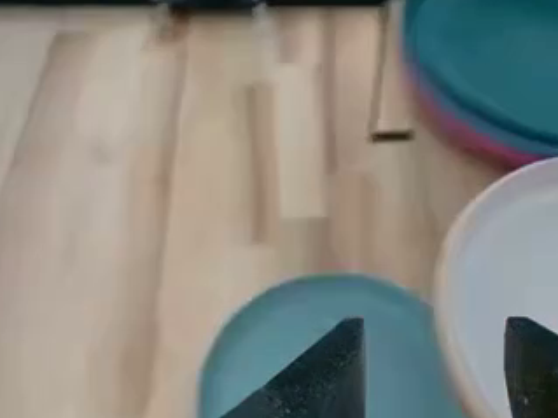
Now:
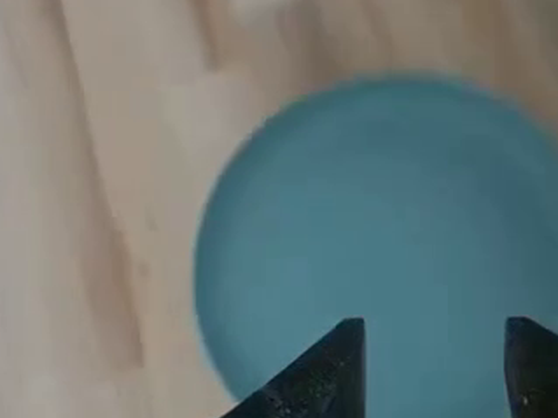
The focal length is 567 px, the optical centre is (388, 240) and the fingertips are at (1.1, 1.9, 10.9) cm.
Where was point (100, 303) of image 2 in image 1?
[127, 373]
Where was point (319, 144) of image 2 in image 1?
[308, 308]
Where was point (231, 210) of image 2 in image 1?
[239, 339]
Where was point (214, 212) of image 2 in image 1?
[225, 336]
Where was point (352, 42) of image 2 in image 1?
[346, 252]
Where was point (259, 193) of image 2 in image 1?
[260, 329]
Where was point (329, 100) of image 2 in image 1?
[321, 281]
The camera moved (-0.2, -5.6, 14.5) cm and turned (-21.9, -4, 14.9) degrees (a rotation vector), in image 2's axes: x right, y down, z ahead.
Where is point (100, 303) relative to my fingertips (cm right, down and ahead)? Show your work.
In image 1: (127, 373)
Lens distortion: small
Corrected for the turn = (127, 373) rotated by (21.9, 4, -14.9) degrees = (194, 209)
Parallax in x = 194 - 100 = 94 px
Pixels from centre = 194 - 388 = -194 px
Depth = (focal length · move right - pixels from centre · move ahead) / parallax = (567 · (-0.2) - (-194) · 14.5) / 94 = (-113.4 - (-2813)) / 94 = 2699.6 / 94 = 28.7 cm
Right of the camera = (x - centre x) · depth / focal length = (100 - 388) · 28.7 / 567 = -14.6 cm
Down from the camera = (y - centre y) · depth / focal length = (303 - 240) · 28.7 / 567 = 3.2 cm
From the fingertips = (right, down, depth) - fingertips = (-14.6, 3.2, 28.7) - (1.1, 1.9, 10.9) = (-15.7, 1.3, 17.8) cm
If I closed now, would that point be between the fingertips? no
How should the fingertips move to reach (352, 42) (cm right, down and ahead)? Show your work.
In image 1: (346, 252)
Lens distortion: small
Corrected for the turn = (346, 252) rotated by (21.9, 4, -14.9) degrees = (359, 35)
Parallax in x = 359 - 352 = 7 px, too small to triangulate
Depth ≈ 31.0 cm
Right of the camera = (x - centre x) · depth / focal length = (352 - 388) · 31.0 / 567 = -2.0 cm
Down from the camera = (y - centre y) · depth / focal length = (42 - 240) · 31.0 / 567 = -10.8 cm
From the fingertips = (right, down, depth) - fingertips = (-2.0, -10.8, 31.0) - (1.1, 1.9, 10.9) = (-3.1, -12.7, 20.1) cm
If I closed now, would that point be between the fingertips? no
